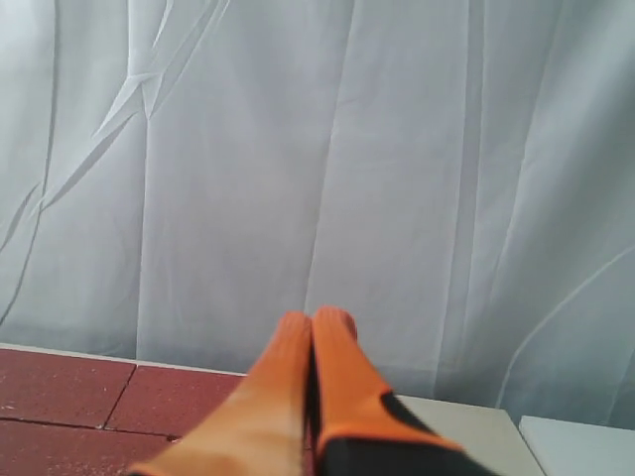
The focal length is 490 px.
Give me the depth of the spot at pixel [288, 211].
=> ~0.663 meters
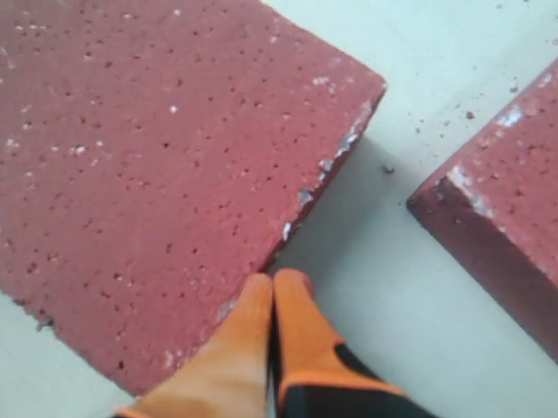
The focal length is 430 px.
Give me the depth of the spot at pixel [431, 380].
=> ~0.161 meters
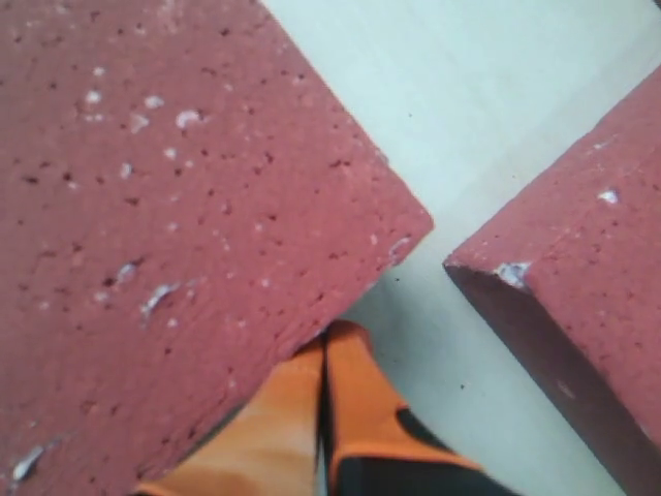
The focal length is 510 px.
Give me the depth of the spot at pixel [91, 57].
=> ~0.102 meters
